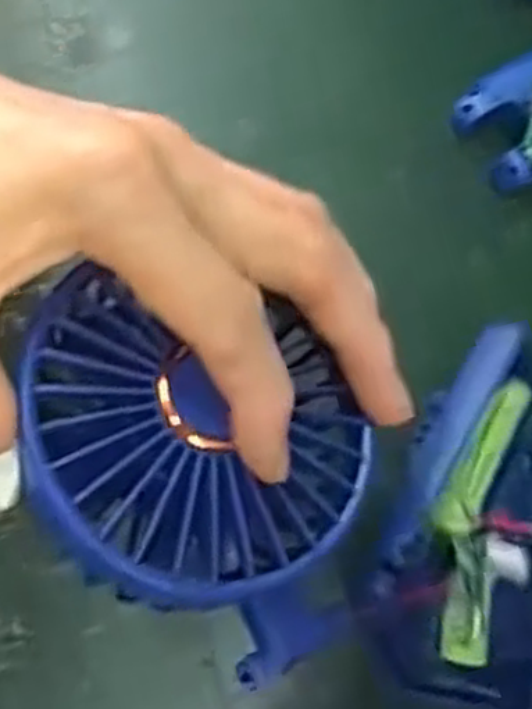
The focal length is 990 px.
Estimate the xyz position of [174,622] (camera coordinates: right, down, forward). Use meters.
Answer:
(-0.030, 0.086, 0.335)

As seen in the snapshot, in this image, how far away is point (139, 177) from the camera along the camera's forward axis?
20.5 centimetres

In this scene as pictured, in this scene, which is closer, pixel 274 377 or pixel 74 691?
pixel 274 377

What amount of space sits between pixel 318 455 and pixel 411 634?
10.7cm

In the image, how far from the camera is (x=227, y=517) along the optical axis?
23.0cm

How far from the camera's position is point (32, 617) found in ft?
1.090

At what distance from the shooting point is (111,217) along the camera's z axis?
206 millimetres

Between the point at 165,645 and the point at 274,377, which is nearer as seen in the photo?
the point at 274,377

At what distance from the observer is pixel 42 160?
8.14 inches

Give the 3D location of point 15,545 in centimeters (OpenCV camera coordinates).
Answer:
(-8.3, 6.2, 33.4)

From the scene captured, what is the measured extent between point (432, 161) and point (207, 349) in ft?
0.583

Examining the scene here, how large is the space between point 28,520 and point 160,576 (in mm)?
127

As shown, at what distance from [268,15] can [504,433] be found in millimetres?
180

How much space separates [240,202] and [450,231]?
149 mm

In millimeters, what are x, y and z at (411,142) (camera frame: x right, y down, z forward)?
(54, -78, 361)

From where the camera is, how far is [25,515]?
0.336m

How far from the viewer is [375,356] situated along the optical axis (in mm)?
245

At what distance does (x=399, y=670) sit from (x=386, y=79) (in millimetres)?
205

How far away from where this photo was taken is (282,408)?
0.725 feet

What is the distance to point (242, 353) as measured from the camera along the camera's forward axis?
0.707 feet
